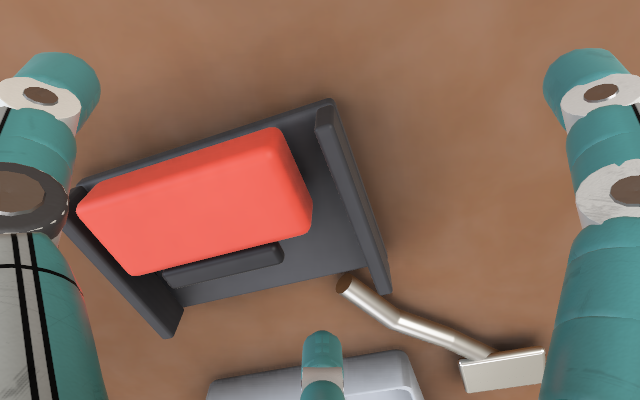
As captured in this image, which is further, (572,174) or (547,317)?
(547,317)

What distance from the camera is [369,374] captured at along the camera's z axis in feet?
0.883

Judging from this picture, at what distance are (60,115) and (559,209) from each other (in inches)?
8.67

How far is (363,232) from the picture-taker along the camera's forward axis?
17.9 centimetres

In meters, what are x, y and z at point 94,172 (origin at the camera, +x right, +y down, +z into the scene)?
(-0.118, -0.014, 0.204)

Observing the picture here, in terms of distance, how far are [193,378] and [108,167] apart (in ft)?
0.642

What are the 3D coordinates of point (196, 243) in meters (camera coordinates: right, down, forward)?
(-0.054, 0.019, 0.172)

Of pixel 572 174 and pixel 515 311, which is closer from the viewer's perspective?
pixel 572 174

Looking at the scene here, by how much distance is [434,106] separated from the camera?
0.176m

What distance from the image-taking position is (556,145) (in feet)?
0.606

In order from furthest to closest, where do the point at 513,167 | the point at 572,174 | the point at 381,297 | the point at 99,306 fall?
1. the point at 99,306
2. the point at 381,297
3. the point at 513,167
4. the point at 572,174

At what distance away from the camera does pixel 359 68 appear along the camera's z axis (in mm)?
168

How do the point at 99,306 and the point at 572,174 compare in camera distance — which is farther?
the point at 99,306

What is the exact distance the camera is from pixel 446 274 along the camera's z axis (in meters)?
0.236

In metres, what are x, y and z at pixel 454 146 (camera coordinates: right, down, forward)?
(0.064, -0.026, 0.187)

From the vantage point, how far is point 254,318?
0.268 metres

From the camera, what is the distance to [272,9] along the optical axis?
0.511 feet

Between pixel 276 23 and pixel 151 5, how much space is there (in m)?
0.050

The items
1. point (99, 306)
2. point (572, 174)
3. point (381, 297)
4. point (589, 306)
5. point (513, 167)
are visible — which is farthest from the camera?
point (99, 306)

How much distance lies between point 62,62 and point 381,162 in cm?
13.5

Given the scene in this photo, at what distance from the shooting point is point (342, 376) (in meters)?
0.157

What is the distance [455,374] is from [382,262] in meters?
0.164

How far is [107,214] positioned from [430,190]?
0.152 metres
